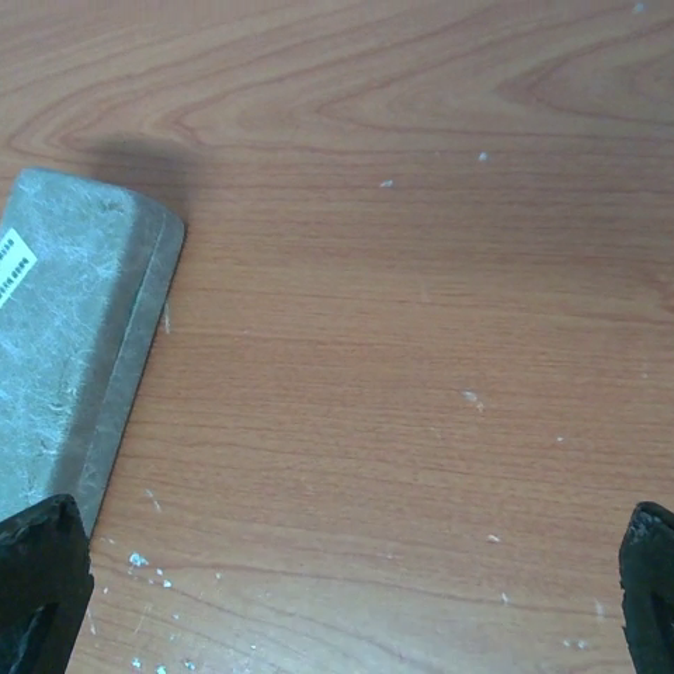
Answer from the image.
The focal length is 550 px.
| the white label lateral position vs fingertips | left: 13.4 centimeters |
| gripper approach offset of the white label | 13.3 centimeters |
